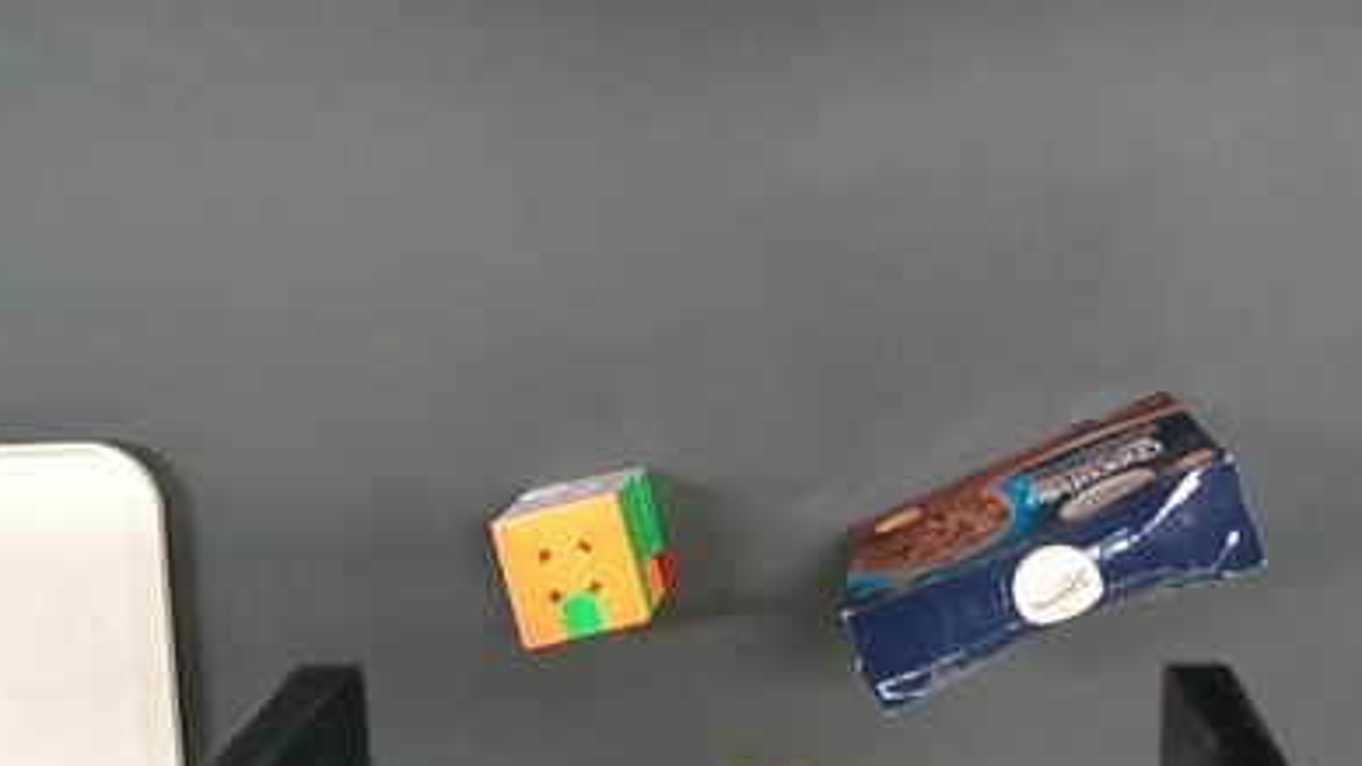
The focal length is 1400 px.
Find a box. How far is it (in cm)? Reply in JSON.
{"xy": [1125, 505], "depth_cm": 51.5}
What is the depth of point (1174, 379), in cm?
61.9
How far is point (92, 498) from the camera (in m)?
0.64
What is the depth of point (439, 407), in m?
0.63
